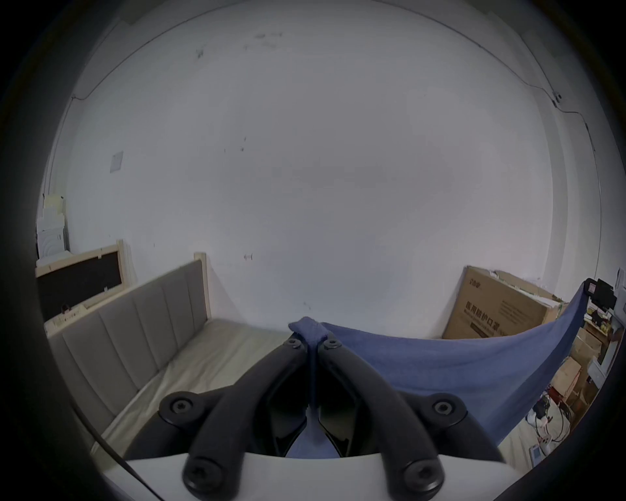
(1) depth of the point at (x=307, y=236)
[A] 34 in
[B] 66 in
[C] 18 in
[D] 125 in
Solution: A
(2) depth of the point at (x=256, y=215)
[A] 110 in
[B] 34 in
[C] 61 in
Solution: B
(3) depth of the point at (x=301, y=175)
[A] 32 in
[B] 133 in
[C] 65 in
Solution: A
(4) depth of the point at (x=335, y=370)
[A] 2 in
[B] 9 in
[C] 5 in
[D] 3 in
Solution: D
(5) depth of the point at (x=412, y=115)
[A] 13 in
[B] 28 in
[C] 60 in
Solution: B
(6) depth of the point at (x=371, y=143)
[A] 15 in
[B] 30 in
Solution: B
(7) I'd like the distance from the camera to the point at (x=276, y=172).
[A] 32 in
[B] 87 in
[C] 53 in
[D] 143 in
Solution: A
